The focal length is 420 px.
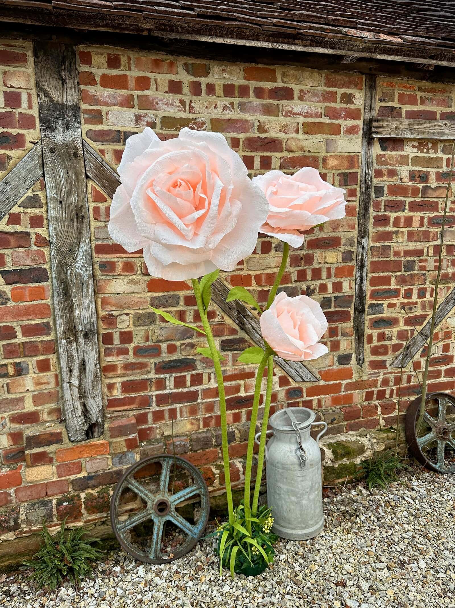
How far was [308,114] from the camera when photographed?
7.96ft

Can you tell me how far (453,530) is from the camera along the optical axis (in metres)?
2.42

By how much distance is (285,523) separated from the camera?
2.31 metres

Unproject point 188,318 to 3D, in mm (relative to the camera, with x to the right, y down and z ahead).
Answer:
(-217, 81, 2357)

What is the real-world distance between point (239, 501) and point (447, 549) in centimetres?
115

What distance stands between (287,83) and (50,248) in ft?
5.11

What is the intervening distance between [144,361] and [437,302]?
2.05m

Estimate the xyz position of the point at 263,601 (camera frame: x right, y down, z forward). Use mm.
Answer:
(169, 1384, 1978)

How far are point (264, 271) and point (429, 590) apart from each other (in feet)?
5.92

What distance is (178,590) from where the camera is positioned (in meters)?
2.05

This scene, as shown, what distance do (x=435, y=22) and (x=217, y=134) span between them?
8.56ft

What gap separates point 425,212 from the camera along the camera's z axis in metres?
2.79

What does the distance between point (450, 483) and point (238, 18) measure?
303 cm

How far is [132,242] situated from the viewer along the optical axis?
118cm

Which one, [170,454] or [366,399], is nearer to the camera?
[170,454]

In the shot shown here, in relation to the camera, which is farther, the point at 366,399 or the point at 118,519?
the point at 366,399

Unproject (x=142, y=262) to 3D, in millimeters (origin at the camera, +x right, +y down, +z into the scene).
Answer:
(-450, -220, 2256)

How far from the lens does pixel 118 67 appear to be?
2.06 meters

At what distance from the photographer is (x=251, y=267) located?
2445mm

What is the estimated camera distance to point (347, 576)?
2.13 meters
